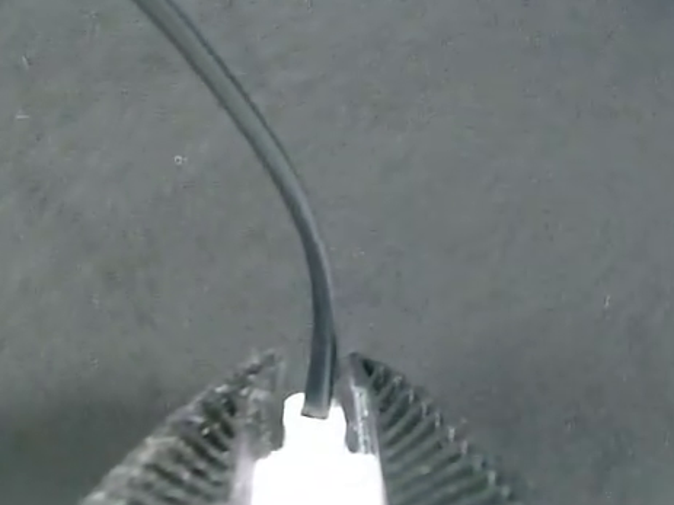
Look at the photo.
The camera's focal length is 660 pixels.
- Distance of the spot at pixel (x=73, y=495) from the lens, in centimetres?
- 24.1 centimetres
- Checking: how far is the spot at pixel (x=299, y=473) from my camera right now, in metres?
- 0.118 metres
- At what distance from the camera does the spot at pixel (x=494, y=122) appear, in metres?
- 0.266 metres
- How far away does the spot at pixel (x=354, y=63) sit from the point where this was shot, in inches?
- 10.1 inches
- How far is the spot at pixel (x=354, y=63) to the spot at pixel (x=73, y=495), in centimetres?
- 19.1 centimetres
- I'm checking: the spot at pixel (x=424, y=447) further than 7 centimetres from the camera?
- yes
